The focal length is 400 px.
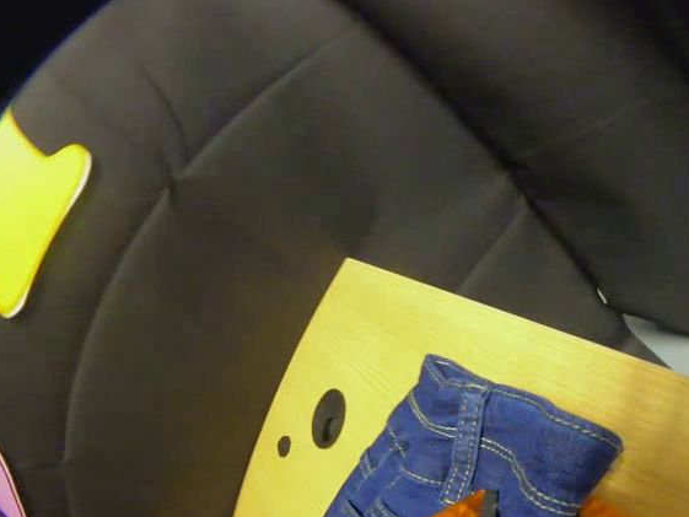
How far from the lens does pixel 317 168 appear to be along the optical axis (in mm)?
442

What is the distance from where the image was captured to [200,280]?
40.1 centimetres

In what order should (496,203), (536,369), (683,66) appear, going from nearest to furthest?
1. (536,369)
2. (683,66)
3. (496,203)

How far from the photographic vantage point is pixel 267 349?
0.450m

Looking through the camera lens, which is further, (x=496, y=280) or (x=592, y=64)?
(x=496, y=280)

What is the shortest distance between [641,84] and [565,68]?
88 millimetres

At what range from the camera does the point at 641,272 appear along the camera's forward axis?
50.5 cm

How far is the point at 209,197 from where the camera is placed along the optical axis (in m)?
0.391

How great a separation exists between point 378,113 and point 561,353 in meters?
0.388

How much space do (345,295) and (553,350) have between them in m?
0.270

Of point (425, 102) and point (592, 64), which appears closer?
point (592, 64)

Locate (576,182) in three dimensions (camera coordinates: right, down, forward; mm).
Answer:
(299, -131, 458)

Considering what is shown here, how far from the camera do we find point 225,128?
1.270 ft

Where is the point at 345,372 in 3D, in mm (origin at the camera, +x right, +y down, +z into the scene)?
(-3, 113, 340)

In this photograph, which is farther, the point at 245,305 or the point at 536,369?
the point at 245,305

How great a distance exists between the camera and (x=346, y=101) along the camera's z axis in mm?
436

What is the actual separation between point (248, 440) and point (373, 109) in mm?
470

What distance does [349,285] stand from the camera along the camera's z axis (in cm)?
43.5

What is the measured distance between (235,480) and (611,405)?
1.546 ft

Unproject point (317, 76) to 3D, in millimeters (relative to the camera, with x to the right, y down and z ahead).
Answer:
(-56, -234, 415)

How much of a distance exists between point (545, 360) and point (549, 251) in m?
0.485

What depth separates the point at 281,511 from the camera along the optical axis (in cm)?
31.3

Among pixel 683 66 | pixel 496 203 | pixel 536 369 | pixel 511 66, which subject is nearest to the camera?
pixel 536 369
